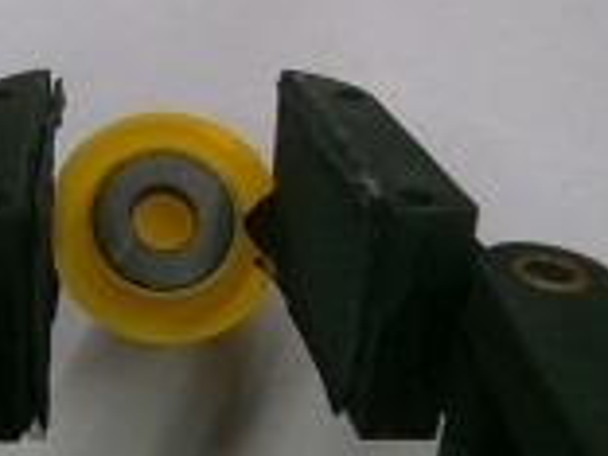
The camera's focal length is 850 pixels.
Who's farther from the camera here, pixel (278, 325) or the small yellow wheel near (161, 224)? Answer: Pixel (278, 325).
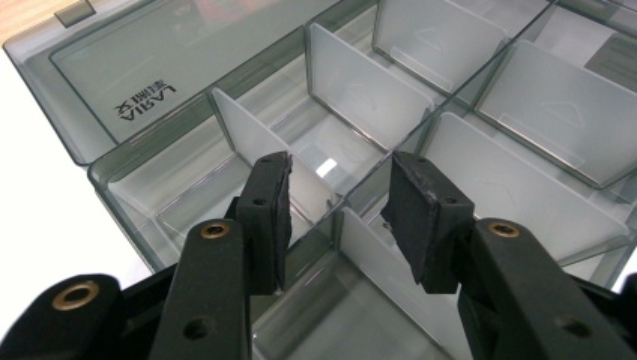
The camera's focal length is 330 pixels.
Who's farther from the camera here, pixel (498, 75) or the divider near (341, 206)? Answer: Pixel (498, 75).
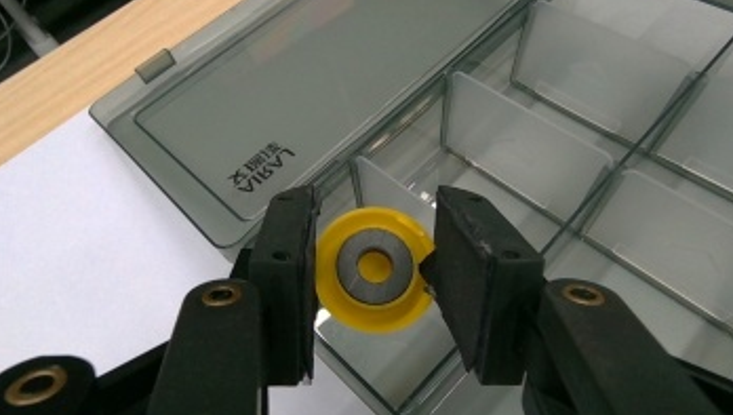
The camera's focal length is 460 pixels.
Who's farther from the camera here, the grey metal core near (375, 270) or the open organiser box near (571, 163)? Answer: The open organiser box.
